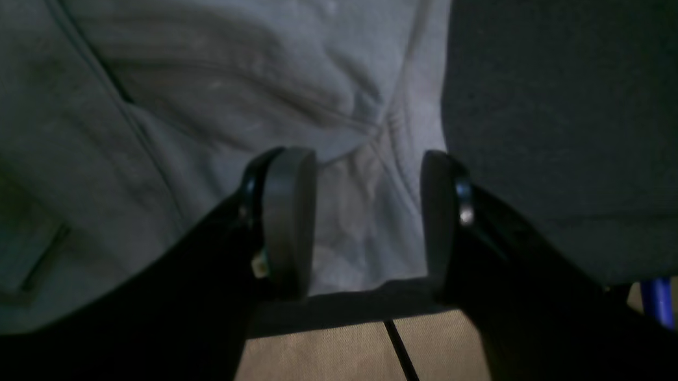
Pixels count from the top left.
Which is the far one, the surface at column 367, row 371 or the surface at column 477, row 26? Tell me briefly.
The surface at column 367, row 371 is more distant.
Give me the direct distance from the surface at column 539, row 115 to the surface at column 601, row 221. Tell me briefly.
It comes to 88 millimetres.
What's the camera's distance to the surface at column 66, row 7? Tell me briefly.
Maybe 135 millimetres.
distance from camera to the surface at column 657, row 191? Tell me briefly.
It's 217 millimetres away.
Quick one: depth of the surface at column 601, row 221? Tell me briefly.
Somewhere near 216 millimetres.
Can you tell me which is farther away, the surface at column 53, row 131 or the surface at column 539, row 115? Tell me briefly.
The more distant is the surface at column 539, row 115.
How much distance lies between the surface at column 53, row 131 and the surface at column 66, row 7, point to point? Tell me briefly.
I'd say 46 millimetres.
